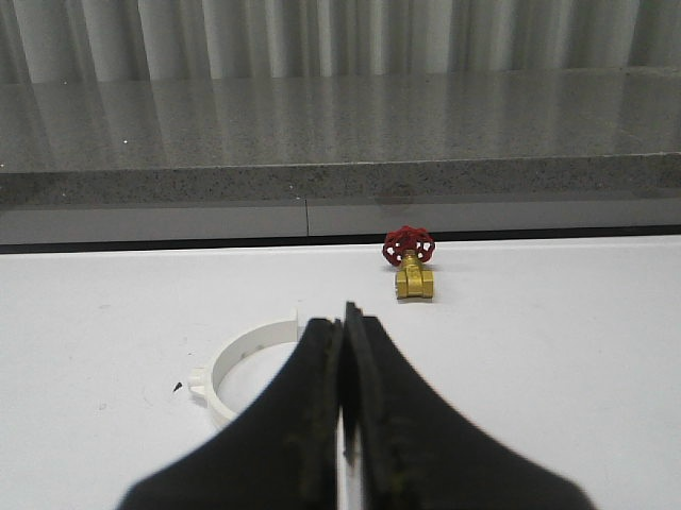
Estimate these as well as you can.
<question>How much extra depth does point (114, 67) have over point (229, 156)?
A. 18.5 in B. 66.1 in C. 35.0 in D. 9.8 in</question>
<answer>A.</answer>
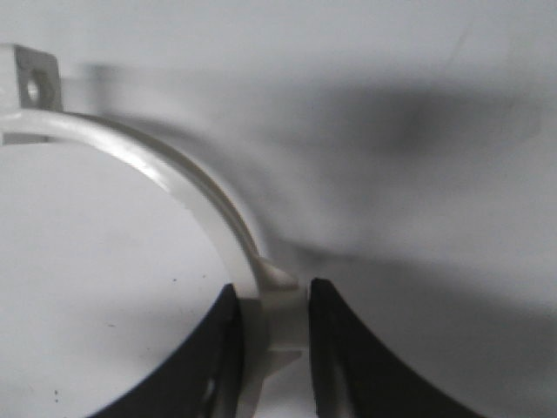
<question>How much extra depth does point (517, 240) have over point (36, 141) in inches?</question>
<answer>0.8 in</answer>
